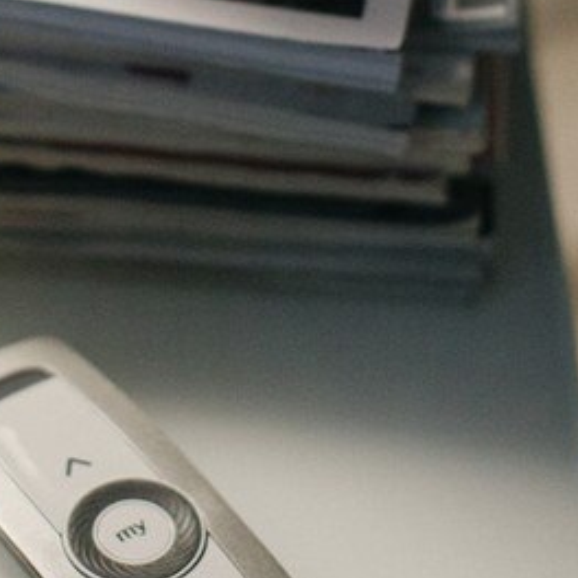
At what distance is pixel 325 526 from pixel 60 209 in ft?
0.48

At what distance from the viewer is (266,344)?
547mm

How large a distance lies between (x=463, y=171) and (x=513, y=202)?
0.08 m

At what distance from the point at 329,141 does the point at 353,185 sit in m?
0.03

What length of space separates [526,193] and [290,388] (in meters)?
0.14

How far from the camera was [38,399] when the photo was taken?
19.3 inches

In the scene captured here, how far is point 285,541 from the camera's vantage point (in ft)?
1.60

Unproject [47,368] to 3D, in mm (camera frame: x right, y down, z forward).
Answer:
(-75, 25, 499)

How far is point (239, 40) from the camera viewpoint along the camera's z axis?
1.62 feet

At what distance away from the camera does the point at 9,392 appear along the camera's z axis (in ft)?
1.62

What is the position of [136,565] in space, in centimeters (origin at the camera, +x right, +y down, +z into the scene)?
(-4, 8, 45)

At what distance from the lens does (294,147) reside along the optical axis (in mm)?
535

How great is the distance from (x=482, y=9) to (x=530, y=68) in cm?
15

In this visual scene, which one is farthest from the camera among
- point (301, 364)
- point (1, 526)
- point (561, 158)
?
point (561, 158)

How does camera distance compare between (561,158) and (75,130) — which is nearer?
(75,130)

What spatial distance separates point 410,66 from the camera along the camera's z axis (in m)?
0.52

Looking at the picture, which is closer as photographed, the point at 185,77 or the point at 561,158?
the point at 185,77

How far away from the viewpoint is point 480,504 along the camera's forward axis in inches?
19.8

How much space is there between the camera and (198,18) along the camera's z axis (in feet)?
1.62

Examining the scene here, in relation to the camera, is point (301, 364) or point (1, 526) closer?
point (1, 526)

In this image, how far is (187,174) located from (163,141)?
0.7 inches

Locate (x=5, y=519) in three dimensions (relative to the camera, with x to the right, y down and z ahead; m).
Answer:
(-0.08, 0.07, 0.46)

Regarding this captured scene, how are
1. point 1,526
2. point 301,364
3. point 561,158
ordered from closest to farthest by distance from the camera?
point 1,526
point 301,364
point 561,158
